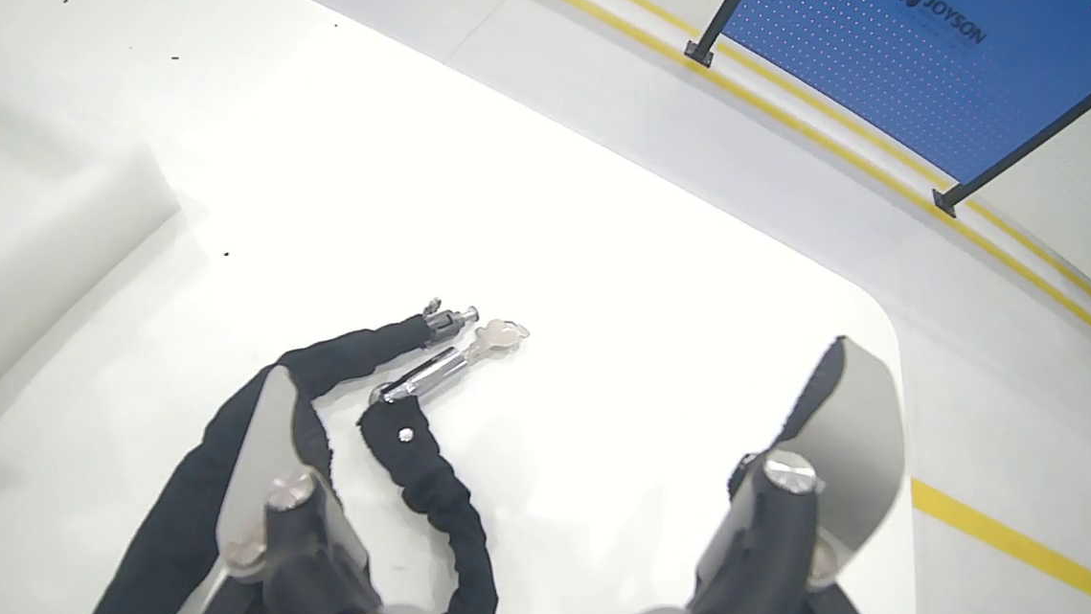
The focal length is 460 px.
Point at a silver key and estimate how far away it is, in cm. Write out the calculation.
Location: (497, 335)
Edges: (469, 346), (524, 327)
Apparent size = √((524 - 469)² + (346 - 327)²) = 58 px
True size ≈ 3.8 cm
Depth = focal length · true size / apparent size = 460 · 3.8 / 58 = 30.1 cm
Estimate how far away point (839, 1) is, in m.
1.74
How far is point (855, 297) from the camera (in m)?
0.42
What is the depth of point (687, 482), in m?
0.29
